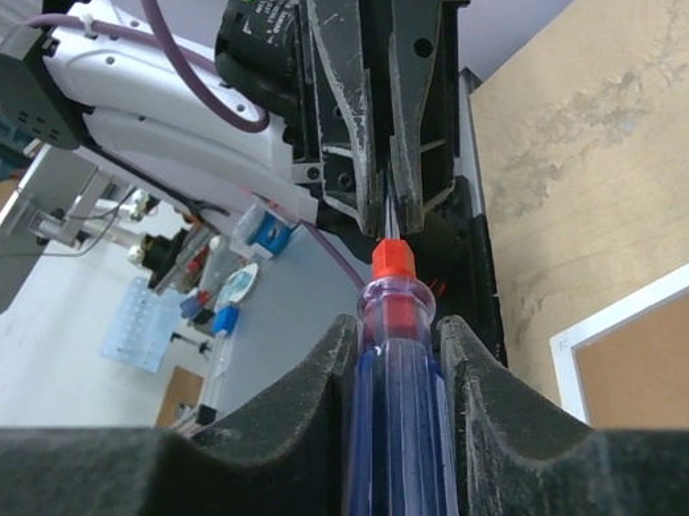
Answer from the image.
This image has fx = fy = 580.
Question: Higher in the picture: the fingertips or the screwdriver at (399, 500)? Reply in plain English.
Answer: In the picture, the fingertips appear higher than the screwdriver at (399, 500).

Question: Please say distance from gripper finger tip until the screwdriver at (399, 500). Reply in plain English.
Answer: It's 5.8 cm.

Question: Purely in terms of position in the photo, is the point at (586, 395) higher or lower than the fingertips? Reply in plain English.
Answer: The point at (586, 395) is lower in the photo.

